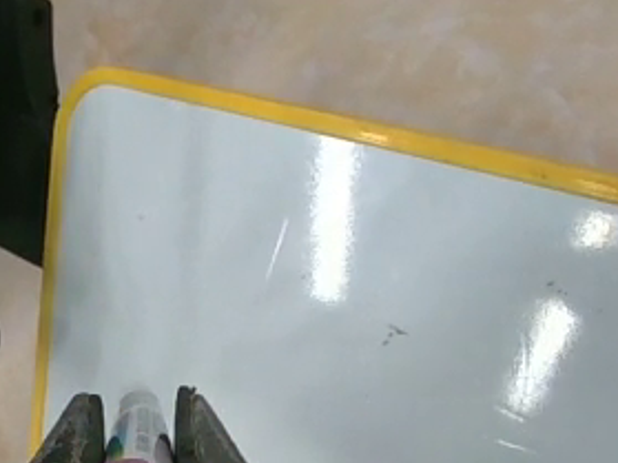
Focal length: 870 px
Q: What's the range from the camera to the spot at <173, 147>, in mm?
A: 256 millimetres
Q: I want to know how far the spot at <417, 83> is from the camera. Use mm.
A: 451 millimetres
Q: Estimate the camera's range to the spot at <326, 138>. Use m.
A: 0.228 metres
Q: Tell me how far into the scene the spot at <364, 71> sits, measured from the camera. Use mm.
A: 468 millimetres
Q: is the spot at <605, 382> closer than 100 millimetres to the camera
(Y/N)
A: N
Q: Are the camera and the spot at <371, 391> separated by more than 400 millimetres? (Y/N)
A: N
